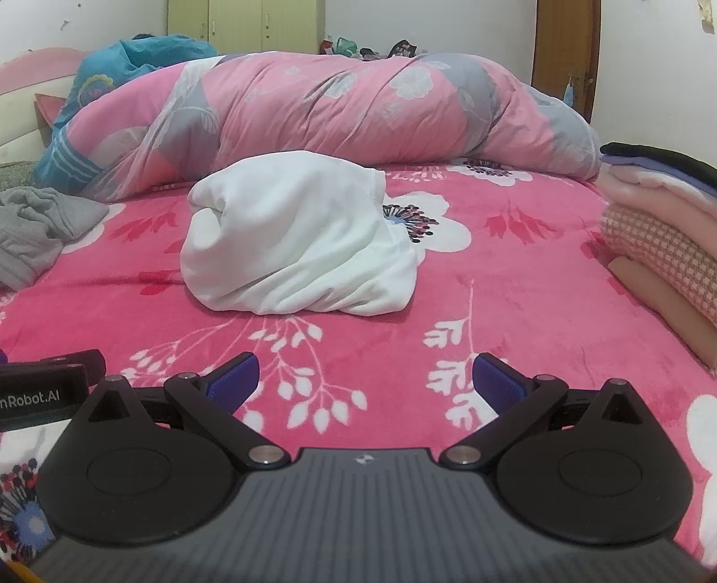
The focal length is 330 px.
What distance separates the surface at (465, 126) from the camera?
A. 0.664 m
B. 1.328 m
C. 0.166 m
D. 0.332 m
A. 0.664 m
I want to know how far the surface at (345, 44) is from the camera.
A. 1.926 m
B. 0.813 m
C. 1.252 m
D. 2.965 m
A. 1.926 m
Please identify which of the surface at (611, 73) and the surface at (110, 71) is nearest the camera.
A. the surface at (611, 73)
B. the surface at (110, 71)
B. the surface at (110, 71)
